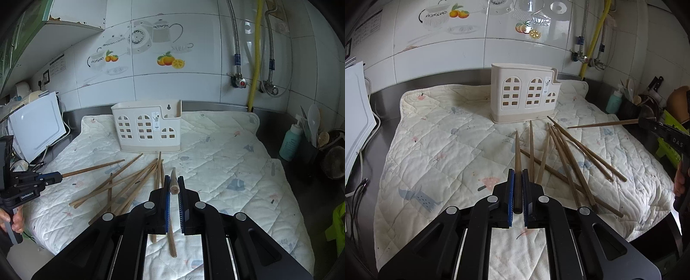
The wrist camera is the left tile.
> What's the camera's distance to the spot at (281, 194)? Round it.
roughly 22 cm
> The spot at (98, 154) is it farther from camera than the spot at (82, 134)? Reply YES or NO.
NO
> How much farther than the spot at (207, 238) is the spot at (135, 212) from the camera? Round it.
roughly 2 cm
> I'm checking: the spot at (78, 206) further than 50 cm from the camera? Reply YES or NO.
NO
